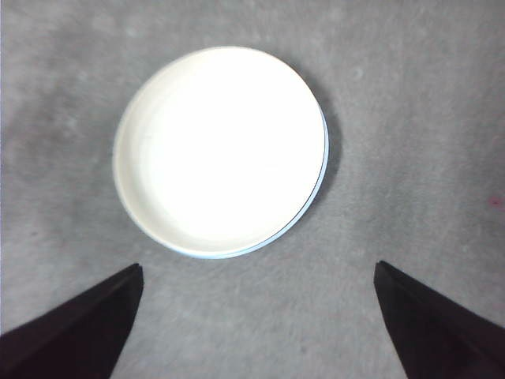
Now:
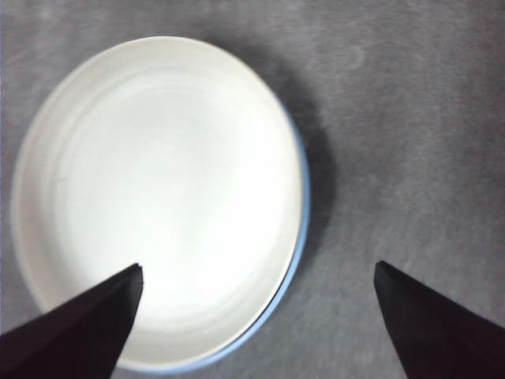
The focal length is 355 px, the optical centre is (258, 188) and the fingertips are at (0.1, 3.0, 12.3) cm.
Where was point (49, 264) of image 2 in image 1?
[136, 193]
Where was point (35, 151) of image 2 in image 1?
[131, 121]
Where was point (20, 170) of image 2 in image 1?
[121, 133]
